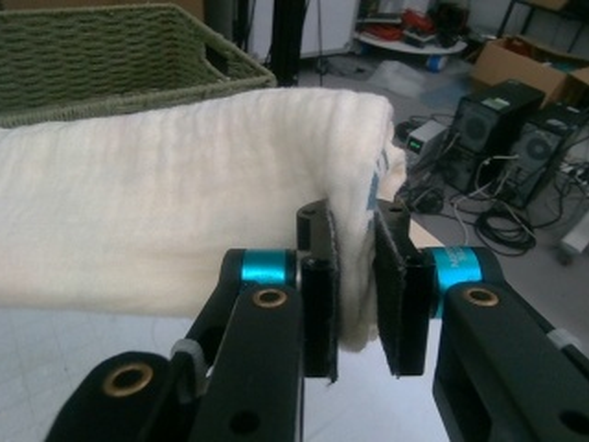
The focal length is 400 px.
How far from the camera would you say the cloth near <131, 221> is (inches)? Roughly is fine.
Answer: around 5 in
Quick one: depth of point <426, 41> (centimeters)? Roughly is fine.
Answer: around 259 cm
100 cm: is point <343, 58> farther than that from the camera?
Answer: yep
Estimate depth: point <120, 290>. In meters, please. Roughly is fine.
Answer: around 0.14 m
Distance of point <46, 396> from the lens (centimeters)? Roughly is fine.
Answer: around 26 cm
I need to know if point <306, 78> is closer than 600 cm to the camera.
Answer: yep
